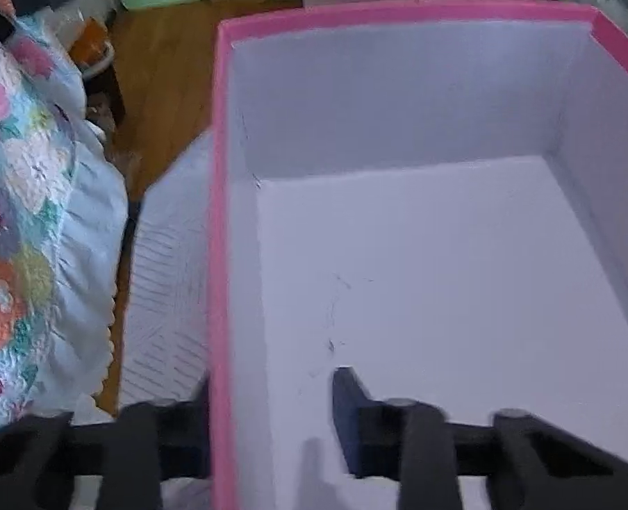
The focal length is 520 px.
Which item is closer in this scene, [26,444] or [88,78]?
[26,444]

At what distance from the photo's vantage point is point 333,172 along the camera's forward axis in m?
0.305

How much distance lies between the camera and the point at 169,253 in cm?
27.3

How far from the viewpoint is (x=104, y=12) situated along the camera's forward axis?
6.461ft

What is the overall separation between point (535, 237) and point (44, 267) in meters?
0.882

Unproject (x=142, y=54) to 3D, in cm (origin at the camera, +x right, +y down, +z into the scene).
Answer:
(-64.6, -77.4, 181.1)

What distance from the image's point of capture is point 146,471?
0.235ft

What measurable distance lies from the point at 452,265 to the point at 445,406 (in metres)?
0.077

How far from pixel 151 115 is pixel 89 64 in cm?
29.6

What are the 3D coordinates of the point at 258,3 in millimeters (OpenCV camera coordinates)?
(-216, -1038, 1953)

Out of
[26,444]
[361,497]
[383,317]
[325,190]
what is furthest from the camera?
[325,190]

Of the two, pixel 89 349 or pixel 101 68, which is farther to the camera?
pixel 101 68

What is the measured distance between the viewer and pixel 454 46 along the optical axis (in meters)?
0.248

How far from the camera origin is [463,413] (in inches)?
8.44

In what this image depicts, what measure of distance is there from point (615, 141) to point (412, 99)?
117mm

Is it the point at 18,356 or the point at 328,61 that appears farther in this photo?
the point at 18,356

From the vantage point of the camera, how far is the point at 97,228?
3.303 feet

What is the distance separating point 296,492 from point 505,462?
0.465 feet

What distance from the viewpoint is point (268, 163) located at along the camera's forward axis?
0.295m

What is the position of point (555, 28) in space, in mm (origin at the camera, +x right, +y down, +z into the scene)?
(131, -120, 238)

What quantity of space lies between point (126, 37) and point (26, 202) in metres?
1.357

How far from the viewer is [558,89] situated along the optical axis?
0.886 ft

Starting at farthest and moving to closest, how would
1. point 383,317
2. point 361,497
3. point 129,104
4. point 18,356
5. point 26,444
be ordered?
1. point 129,104
2. point 18,356
3. point 383,317
4. point 361,497
5. point 26,444
